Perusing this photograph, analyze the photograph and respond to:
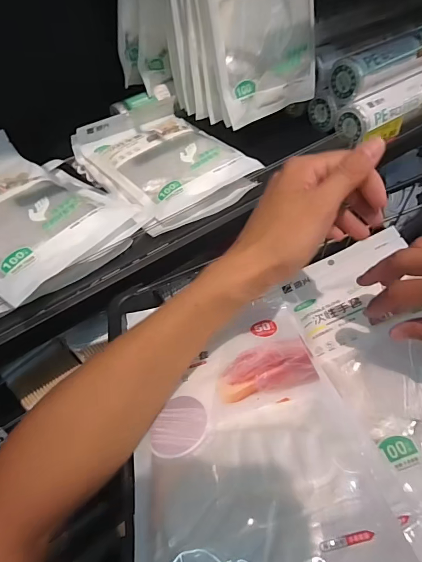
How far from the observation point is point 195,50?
488mm

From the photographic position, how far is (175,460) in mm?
279

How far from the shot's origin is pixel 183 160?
0.50m

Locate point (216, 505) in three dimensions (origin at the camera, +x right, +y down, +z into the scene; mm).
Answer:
(3, 151, 250)

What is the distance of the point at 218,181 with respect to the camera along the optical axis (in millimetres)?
474

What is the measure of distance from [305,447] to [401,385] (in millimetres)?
131

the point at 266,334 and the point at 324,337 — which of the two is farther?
the point at 324,337

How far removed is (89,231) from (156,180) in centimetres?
12.1

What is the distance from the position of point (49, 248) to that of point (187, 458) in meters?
0.24

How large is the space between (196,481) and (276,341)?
0.14 metres

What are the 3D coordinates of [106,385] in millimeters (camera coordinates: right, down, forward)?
(-73, 73, 261)

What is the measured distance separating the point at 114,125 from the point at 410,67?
46.0cm

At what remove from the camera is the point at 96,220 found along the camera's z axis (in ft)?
1.36

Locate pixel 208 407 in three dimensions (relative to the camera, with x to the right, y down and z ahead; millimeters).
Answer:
(-2, 103, 306)

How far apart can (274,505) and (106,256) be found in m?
0.30

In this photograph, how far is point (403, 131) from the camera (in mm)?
608

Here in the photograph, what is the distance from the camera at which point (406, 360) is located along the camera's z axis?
35.1 cm

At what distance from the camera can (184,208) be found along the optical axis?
0.46 metres

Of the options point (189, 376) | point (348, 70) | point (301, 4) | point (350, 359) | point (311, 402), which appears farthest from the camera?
point (348, 70)

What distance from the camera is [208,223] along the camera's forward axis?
0.47 meters

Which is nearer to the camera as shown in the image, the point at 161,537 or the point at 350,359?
the point at 161,537

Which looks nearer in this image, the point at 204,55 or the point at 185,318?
the point at 185,318

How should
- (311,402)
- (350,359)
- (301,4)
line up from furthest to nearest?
(301,4)
(350,359)
(311,402)
